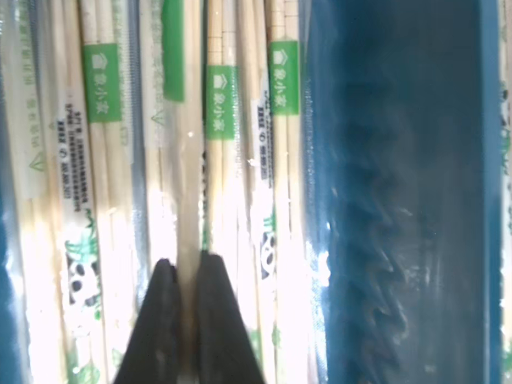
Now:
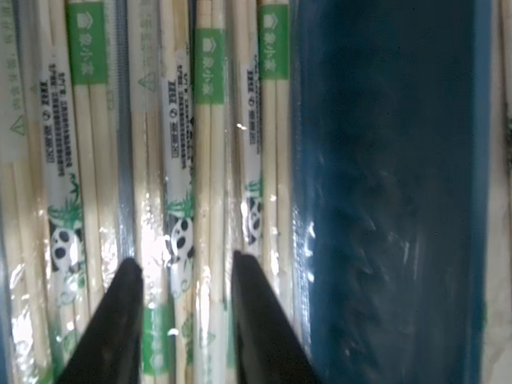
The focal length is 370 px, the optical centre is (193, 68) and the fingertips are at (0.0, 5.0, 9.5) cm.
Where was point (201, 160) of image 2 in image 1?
[214, 195]
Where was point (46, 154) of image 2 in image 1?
[63, 190]
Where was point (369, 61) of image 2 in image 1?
[380, 95]
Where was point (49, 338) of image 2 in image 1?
[66, 369]
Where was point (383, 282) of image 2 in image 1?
[401, 323]
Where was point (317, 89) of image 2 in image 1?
[329, 122]
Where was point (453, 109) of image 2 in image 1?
[465, 147]
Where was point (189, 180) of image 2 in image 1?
[202, 214]
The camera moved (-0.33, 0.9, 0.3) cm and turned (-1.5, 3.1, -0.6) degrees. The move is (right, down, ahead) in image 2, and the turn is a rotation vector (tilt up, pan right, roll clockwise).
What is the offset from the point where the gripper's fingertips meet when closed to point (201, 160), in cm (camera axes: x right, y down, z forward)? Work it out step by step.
In image 1: (214, 195)
Lens distortion: small, but non-square pixels can throw off triangulation
Depth by eye: about 13.1 cm
Right of the camera: about 0.3 cm
Down from the camera: about 3.1 cm
From the fingertips = (right, down, depth) - fingertips = (0.3, 3.1, 13.1) - (0.0, 5.0, 9.5) = (0.3, -1.9, 3.6) cm
Between the fingers? no
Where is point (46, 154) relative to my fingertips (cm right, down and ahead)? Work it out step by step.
In image 1: (63, 190)
Lens distortion: small, but non-square pixels can throw off triangulation
Depth by eye: about 12.1 cm
Right of the camera: about -4.8 cm
Down from the camera: about 2.6 cm
From the fingertips = (right, down, depth) - fingertips = (-4.8, 2.6, 12.1) - (0.0, 5.0, 9.5) = (-4.8, -2.4, 2.6) cm
Between the fingers? no
